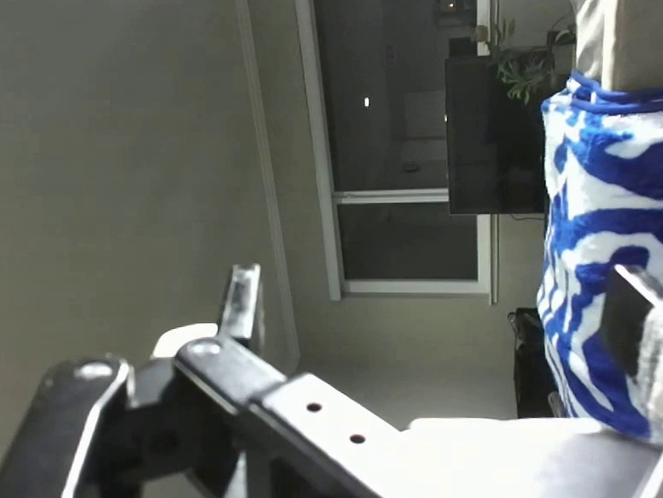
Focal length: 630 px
How far does the camera sit from point [332, 237]?
4.42 m
what is distance of point [642, 454] to the camera
0.09 m
Give me the range from the camera to point [214, 156].
3.46 m
